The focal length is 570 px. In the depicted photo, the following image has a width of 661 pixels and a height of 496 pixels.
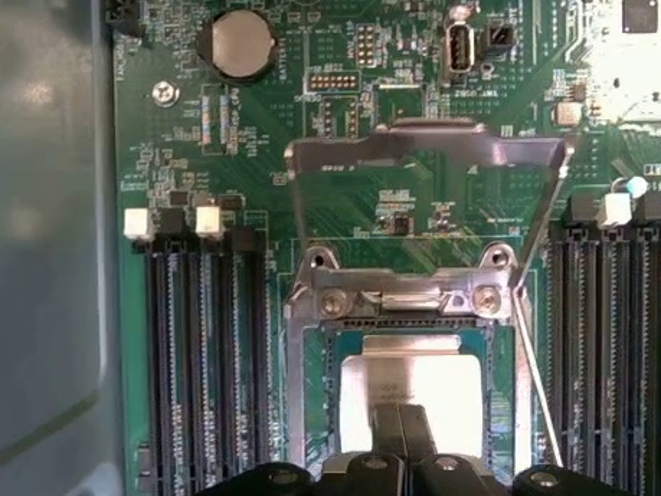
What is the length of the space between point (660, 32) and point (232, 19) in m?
0.131

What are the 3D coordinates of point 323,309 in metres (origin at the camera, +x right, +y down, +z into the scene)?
(-0.002, 0.019, 0.171)

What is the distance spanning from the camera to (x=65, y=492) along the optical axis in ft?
0.508

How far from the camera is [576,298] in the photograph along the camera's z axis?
0.170m

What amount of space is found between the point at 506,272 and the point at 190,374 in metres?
0.102

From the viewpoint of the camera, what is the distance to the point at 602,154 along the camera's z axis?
0.171 meters

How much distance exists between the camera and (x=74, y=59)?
0.530ft

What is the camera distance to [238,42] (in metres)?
0.171

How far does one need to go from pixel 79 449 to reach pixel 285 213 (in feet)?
0.294

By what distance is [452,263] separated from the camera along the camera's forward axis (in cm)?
17.5

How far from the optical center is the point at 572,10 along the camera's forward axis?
0.557 feet

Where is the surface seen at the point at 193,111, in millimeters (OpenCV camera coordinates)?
(-42, -43, 178)

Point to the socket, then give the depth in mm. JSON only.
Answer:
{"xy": [306, 383], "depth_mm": 177}

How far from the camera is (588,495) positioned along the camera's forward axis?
9.3 cm

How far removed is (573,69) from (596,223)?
49mm

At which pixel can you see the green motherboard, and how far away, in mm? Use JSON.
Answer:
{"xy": [327, 52], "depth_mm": 175}

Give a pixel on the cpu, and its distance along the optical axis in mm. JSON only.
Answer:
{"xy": [438, 377], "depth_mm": 169}
